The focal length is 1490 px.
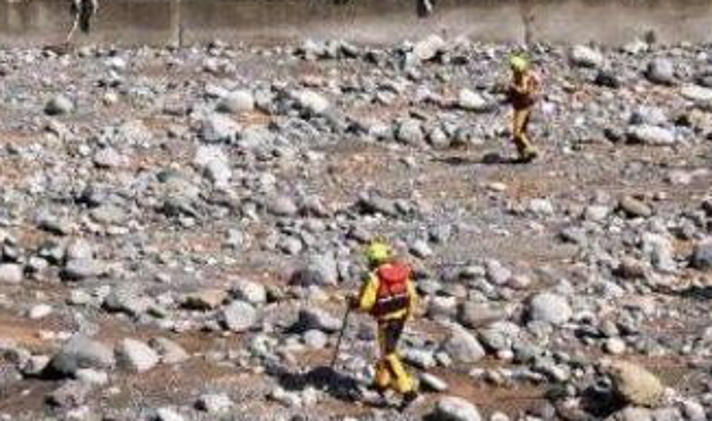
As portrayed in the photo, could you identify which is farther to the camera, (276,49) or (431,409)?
(276,49)

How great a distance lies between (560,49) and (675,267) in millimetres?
8882

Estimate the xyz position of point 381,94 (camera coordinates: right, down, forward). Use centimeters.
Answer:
(37, -171, 2197)

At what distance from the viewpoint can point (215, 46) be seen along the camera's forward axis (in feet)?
80.5

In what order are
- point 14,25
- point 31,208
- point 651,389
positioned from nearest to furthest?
point 651,389, point 31,208, point 14,25

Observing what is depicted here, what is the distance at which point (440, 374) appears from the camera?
13390mm

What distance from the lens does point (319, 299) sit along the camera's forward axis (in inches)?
584

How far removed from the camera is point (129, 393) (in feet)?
43.5

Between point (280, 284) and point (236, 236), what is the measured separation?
1423 mm

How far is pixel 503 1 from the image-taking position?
2418 centimetres

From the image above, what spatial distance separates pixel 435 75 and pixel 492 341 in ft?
32.1

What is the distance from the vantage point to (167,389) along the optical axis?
43.6 feet

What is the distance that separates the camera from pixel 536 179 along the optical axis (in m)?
18.5

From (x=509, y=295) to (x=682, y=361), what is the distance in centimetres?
204

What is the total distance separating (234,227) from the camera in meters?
16.9

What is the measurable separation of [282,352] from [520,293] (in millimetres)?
2629

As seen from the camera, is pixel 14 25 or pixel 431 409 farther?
pixel 14 25

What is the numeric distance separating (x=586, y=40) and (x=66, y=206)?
9902mm

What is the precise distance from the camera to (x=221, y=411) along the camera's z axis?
1285 centimetres

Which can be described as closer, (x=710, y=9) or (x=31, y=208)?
(x=31, y=208)

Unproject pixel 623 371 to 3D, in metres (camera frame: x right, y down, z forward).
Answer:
(2.28, 1.38, 12.66)

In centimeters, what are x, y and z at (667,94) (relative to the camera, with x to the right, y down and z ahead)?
(451, -168, 2161)

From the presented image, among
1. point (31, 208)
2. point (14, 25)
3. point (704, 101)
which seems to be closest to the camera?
point (31, 208)
